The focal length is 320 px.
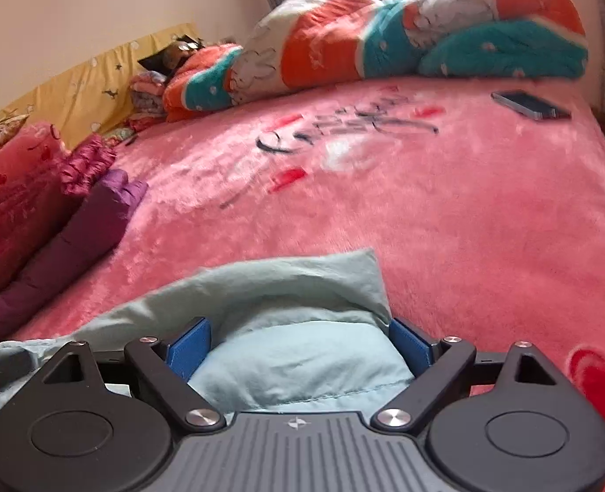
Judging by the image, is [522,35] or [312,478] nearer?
[312,478]

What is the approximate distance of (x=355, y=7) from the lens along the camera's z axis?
73.2cm

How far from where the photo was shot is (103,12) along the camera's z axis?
1.255m

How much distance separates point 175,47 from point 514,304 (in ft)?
5.619

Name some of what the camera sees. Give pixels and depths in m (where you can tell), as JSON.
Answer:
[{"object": "garment", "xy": [296, 361]}, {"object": "phone", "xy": [531, 104]}, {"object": "pink blanket", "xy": [450, 229], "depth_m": 0.200}, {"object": "rolled orange-and-teal quilt", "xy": [406, 35], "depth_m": 0.557}]

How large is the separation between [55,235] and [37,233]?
2.5 cm

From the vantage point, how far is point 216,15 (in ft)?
5.765

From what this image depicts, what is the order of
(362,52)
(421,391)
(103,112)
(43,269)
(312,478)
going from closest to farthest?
(312,478) → (421,391) → (43,269) → (362,52) → (103,112)

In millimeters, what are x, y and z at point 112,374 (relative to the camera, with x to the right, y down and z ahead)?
(-54, 37, 77)

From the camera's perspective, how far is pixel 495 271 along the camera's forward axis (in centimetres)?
15.9

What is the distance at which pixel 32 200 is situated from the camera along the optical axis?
279 millimetres

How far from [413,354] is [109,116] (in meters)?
1.837

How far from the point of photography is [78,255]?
1.006ft

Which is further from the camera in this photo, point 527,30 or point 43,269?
point 527,30

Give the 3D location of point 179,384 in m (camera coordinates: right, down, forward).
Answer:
(-0.029, 0.033, 0.068)

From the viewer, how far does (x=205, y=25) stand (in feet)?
5.674

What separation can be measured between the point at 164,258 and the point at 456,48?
586 millimetres

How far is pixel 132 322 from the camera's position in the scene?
0.413 feet
